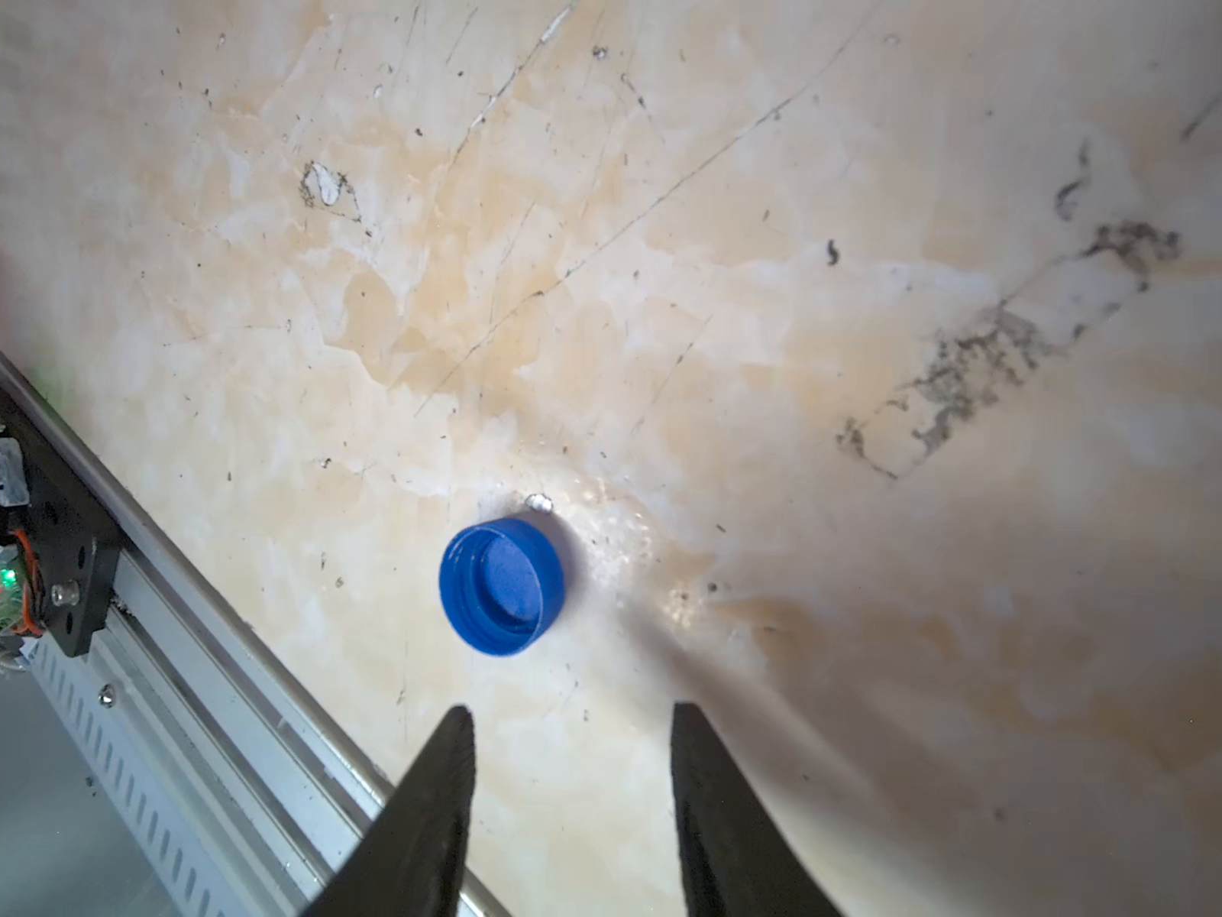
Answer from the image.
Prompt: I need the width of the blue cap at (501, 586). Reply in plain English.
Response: My estimate is 35 mm.

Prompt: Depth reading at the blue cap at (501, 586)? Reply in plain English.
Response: Somewhere near 142 mm.

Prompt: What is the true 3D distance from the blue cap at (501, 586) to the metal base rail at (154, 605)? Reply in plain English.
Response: Approximately 193 mm.

